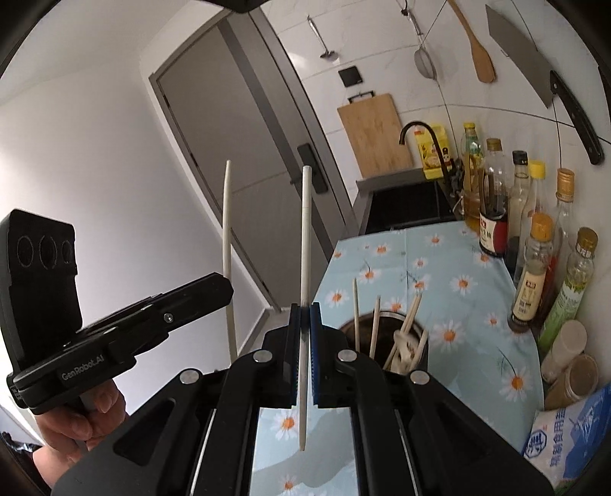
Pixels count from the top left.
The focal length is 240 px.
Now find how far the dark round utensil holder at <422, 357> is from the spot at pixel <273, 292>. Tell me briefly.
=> approx 173.1 centimeters
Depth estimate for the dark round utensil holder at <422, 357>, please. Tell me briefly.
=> Close to 18.0 centimeters.
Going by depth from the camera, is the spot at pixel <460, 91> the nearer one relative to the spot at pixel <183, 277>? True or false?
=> true
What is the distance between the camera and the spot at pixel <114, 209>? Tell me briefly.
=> 96.1 centimeters from the camera.
